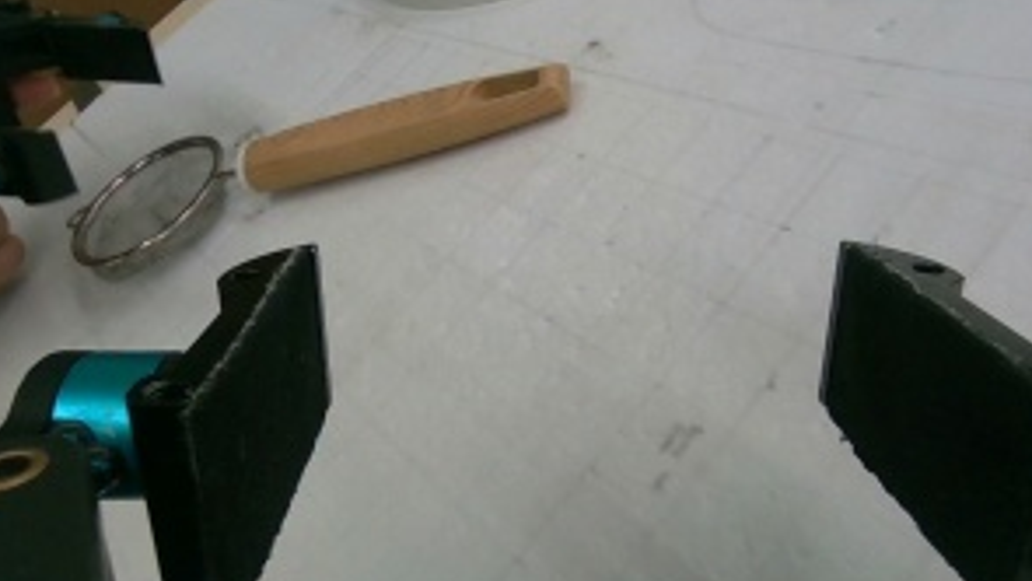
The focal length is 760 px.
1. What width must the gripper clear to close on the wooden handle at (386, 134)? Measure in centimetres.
2 centimeters
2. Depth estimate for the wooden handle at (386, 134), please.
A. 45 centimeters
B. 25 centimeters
B
